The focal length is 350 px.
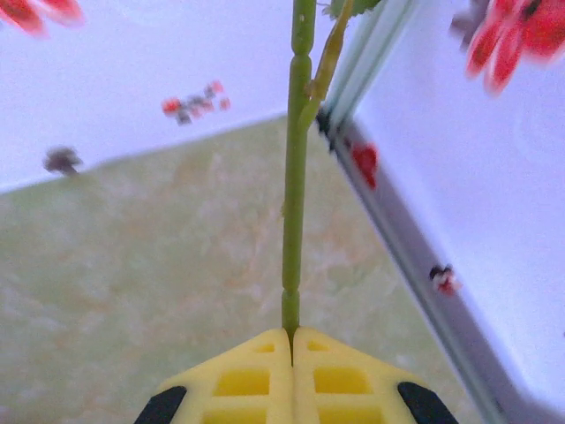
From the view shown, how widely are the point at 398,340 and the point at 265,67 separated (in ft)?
1.001

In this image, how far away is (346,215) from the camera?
0.392 m

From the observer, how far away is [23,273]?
302 mm

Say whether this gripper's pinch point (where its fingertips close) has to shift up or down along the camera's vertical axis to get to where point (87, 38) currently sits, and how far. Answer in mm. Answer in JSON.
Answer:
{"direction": "up", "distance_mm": 157}

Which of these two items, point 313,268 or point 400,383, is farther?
point 313,268

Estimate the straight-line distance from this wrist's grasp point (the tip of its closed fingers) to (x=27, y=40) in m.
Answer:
0.257

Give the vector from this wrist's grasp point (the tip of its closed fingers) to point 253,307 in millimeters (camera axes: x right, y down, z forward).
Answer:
(-32, 55, 239)

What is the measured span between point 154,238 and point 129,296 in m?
0.059

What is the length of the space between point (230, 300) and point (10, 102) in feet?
0.780

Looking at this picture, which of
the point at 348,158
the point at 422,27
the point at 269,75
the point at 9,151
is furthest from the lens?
the point at 348,158

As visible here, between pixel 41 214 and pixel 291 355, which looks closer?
pixel 291 355

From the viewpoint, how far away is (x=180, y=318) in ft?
1.032

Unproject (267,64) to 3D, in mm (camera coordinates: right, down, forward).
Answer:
(-17, -146, 338)

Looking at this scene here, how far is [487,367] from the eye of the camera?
0.370 metres

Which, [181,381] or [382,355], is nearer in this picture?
[181,381]

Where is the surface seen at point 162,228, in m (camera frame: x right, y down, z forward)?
(-0.122, 0.016, 0.343)

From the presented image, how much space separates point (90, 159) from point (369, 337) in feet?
1.085

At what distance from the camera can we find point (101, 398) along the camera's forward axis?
0.914 feet

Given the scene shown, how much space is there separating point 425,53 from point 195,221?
27.7cm

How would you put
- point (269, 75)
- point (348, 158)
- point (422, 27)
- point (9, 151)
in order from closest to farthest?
point (9, 151) → point (422, 27) → point (269, 75) → point (348, 158)

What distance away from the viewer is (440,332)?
38.0 cm

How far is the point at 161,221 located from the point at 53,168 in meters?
0.114

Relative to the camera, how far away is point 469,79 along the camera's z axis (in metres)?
0.292

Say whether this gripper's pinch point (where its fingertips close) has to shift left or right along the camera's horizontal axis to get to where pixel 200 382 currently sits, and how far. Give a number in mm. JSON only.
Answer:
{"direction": "left", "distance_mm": 18}

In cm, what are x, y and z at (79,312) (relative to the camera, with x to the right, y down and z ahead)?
(-18.1, 8.8, 29.9)

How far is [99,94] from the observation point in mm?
279

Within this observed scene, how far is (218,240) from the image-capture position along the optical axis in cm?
35.0
